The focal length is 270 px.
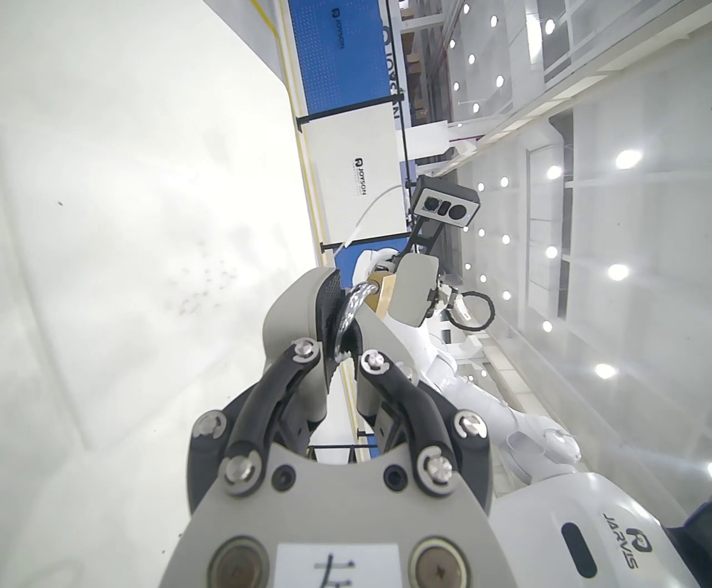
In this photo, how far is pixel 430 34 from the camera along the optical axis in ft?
15.708

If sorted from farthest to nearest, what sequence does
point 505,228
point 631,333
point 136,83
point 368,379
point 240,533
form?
point 505,228, point 631,333, point 136,83, point 368,379, point 240,533

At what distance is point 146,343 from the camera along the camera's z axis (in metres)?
0.205

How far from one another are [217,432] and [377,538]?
0.048m

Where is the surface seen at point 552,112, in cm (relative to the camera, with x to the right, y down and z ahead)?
(331.6, -289.7, 398.3)

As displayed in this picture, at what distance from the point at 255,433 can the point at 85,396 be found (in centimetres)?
17.1

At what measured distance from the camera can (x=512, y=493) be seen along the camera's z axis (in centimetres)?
41.7

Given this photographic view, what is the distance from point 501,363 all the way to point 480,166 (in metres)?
4.297

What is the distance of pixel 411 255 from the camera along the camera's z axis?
22.2cm

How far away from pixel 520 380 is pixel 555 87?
492.0 cm

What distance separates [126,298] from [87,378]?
59 millimetres

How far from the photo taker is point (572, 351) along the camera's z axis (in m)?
4.361

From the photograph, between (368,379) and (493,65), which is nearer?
(368,379)

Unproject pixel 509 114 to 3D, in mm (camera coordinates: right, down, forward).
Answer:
(2806, -3051, 4322)

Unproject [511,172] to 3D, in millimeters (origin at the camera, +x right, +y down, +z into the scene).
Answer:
(3235, -2359, 5022)

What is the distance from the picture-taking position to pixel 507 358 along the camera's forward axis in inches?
219.36

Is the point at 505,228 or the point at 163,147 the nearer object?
the point at 163,147

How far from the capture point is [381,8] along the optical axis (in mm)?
2269

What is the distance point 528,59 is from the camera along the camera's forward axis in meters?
3.601

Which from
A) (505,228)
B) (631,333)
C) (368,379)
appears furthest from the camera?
(505,228)

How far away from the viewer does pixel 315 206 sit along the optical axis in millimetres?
3033

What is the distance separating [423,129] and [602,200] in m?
3.170

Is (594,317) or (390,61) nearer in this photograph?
(390,61)
